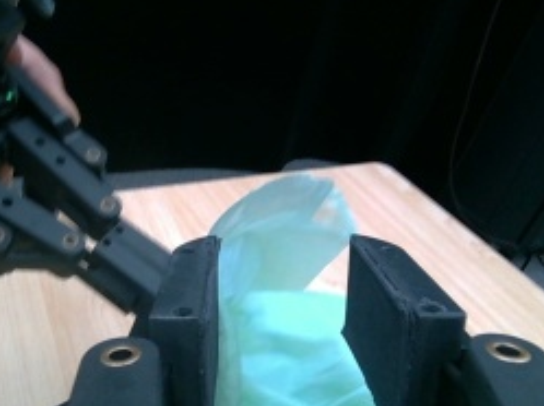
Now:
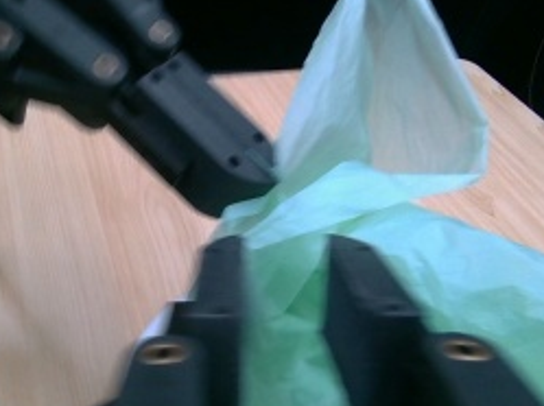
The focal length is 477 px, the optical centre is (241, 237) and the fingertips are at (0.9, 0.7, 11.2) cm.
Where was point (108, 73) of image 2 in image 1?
[73, 245]
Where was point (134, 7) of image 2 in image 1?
[88, 192]
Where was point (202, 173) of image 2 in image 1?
[144, 304]
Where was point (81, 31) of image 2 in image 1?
[51, 219]
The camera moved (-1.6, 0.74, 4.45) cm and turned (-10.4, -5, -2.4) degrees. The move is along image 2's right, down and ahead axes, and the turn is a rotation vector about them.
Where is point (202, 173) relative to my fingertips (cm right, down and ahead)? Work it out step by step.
Same point in image 1: (144, 304)
Lens distortion: small
Without the rotation = (144, 304) rotated by (10.4, 5, 2.4) degrees = (187, 213)
Shift in y = 213 − 173 = 40 px
Pixels from centre = 213 − 237 = -24 px
Depth = (focal length × move down − pixels from centre × move ahead) / shift = (477 × 0.74 − (-24) × 4.45) / 40 = (352.98 − (-106.8)) / 40 = 459.78 / 40 = 11.5 cm
Right of the camera = (x − centre x) × depth / focal length = (202 − 241) × 11.5 / 477 = -0.9 cm
Down from the camera = (y − centre y) × depth / focal length = (173 − 237) × 11.5 / 477 = -1.5 cm
From the fingertips = (right, down, depth) − fingertips = (-0.9, -1.5, 11.5) − (0.9, 0.7, 11.2) = (-1.8, -2.2, 0.3) cm
If I closed now, would that point be between the fingertips? no
